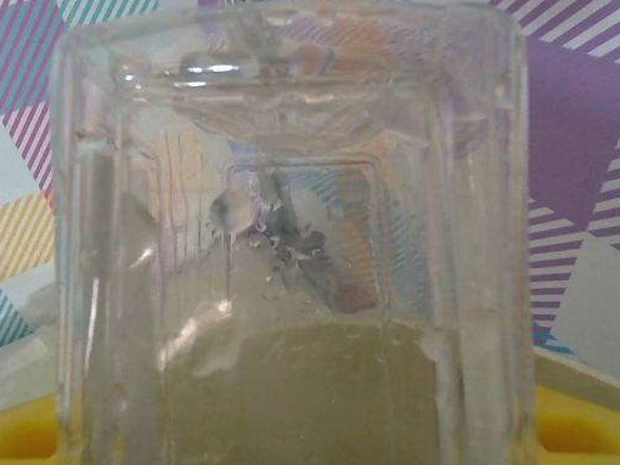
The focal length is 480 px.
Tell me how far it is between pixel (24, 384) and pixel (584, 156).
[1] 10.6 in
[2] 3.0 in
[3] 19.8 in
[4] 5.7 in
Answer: [3]
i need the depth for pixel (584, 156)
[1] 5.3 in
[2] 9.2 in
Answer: [2]
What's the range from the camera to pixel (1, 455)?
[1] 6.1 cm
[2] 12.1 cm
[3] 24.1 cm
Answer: [1]
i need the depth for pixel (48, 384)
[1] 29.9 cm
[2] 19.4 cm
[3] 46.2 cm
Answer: [3]
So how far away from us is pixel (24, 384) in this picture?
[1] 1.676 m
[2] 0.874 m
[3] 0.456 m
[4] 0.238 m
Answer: [3]
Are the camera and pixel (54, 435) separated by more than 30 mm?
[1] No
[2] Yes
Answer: [2]
